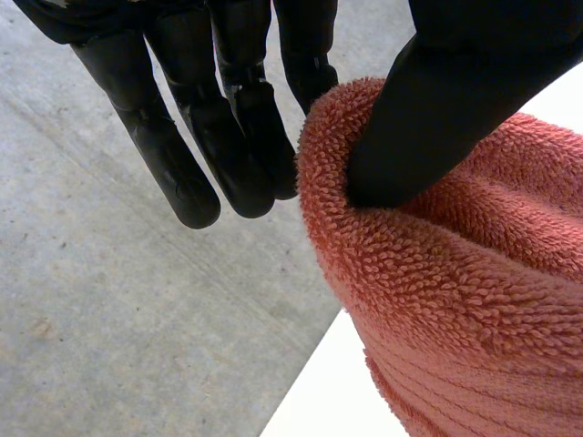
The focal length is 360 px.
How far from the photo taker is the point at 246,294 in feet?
2.34

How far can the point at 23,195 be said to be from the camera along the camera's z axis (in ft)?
2.05

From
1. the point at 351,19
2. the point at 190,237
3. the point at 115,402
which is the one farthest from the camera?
the point at 351,19

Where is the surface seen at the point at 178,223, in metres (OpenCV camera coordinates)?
(-0.225, 0.004, 0.705)

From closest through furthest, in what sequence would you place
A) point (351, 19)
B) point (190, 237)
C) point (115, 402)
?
1. point (115, 402)
2. point (190, 237)
3. point (351, 19)

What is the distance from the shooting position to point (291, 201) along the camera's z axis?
804mm

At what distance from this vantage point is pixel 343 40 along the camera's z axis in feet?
3.29

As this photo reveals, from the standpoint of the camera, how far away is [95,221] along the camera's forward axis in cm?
65.3

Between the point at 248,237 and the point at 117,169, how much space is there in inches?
11.33

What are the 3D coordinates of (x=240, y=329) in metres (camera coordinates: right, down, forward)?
(-0.099, 0.208, 0.691)

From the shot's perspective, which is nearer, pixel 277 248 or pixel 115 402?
pixel 115 402

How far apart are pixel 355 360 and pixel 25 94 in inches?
30.27

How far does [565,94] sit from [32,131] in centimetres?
96.2

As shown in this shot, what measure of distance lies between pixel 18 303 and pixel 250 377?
0.41 m

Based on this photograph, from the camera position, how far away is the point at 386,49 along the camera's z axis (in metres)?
1.05

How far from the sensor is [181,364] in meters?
0.64

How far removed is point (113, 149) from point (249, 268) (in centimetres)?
35.6

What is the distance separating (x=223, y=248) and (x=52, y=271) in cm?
29.7

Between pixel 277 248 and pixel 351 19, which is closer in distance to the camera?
pixel 277 248

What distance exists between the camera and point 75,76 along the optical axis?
28.14 inches

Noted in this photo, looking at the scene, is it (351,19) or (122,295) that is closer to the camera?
(122,295)

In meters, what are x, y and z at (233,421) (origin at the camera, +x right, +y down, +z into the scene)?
(-0.106, 0.362, 0.640)

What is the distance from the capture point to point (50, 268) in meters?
0.61
